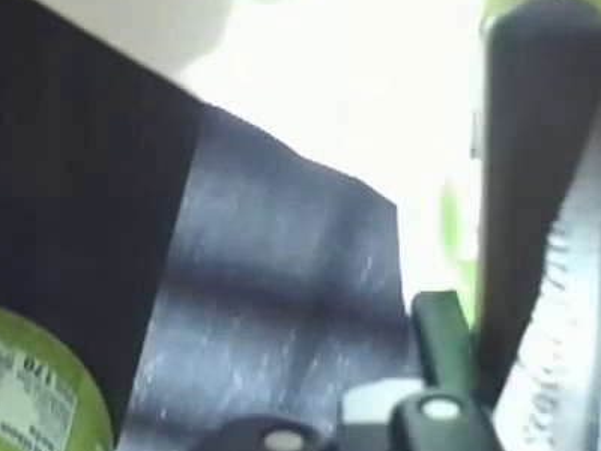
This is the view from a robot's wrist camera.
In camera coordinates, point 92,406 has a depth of 28.2 cm.
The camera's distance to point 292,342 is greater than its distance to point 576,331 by 15.0 cm.
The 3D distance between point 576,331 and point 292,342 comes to 15.6 cm.
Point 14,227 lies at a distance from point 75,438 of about 5.4 cm.
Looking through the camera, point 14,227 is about 27.4 cm away.
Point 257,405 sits 29.9 cm from the camera.
